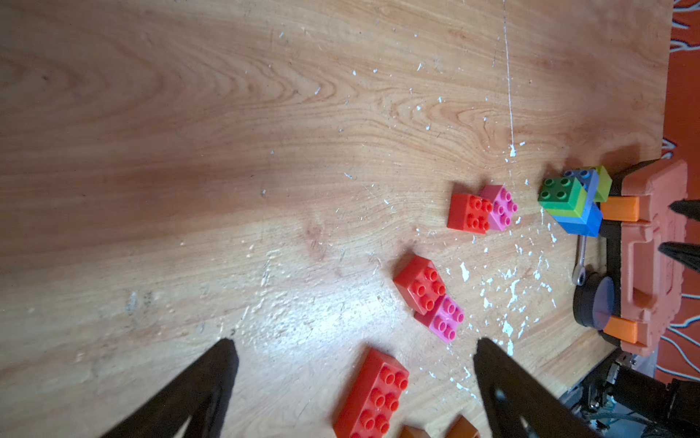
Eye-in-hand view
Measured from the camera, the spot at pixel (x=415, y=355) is 23 centimetres away.
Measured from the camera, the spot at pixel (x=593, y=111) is 36 centimetres away.
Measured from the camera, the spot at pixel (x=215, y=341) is 15 centimetres away.
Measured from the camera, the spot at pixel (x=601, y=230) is 39 centimetres away.
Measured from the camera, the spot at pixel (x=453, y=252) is 24 centimetres away.
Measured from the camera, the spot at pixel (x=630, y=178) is 36 centimetres away.
